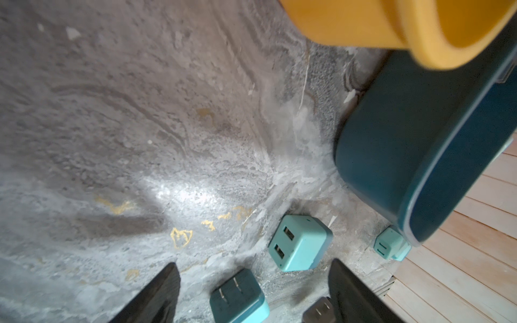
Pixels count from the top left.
Determine whether the blue box @ (x=302, y=238) is narrower than 12 cm.
1. No
2. Yes

2

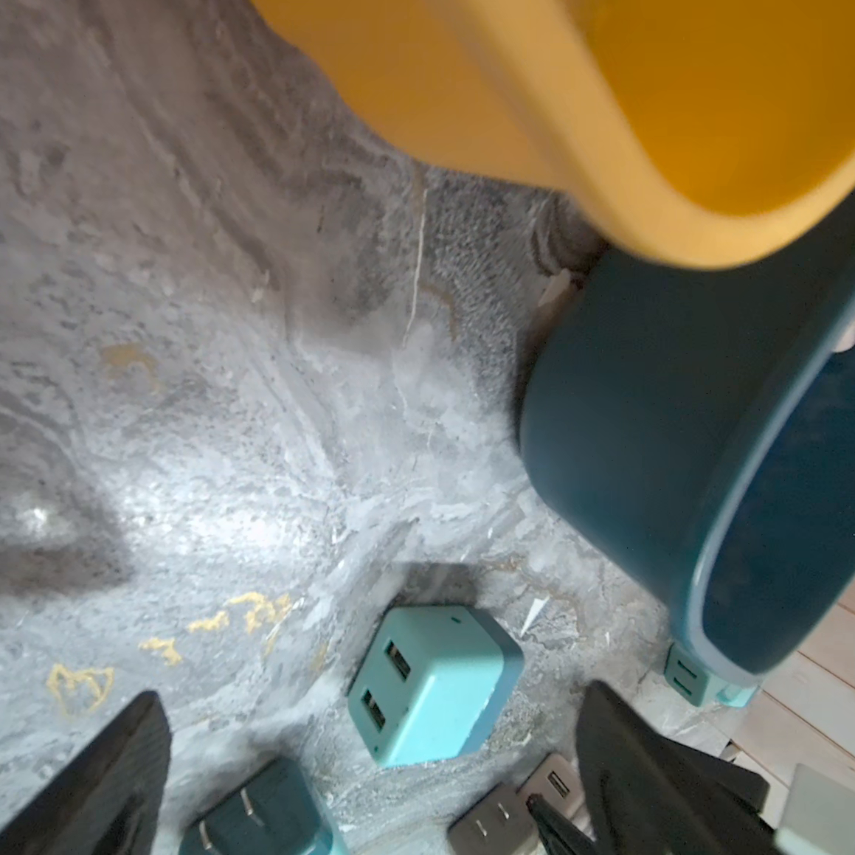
Determine whether the teal plug @ (x=441, y=667) is narrower than 6 cm.
1. Yes
2. No

1

